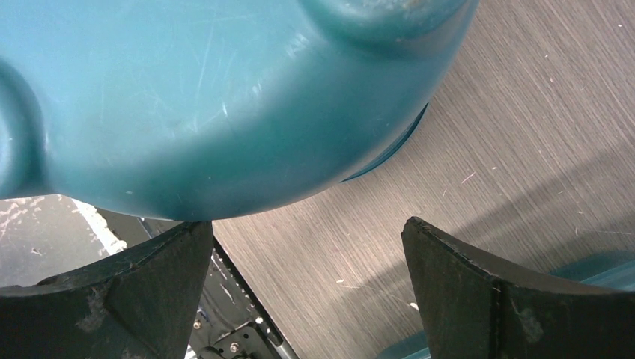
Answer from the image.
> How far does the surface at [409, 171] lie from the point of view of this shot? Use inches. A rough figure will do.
13 in
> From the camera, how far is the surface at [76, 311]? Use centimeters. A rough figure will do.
6 cm
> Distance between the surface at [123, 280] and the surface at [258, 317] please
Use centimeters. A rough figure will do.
33 cm
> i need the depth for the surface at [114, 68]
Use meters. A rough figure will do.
0.09 m
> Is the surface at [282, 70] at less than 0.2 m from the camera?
yes
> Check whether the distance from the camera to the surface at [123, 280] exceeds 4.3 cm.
yes
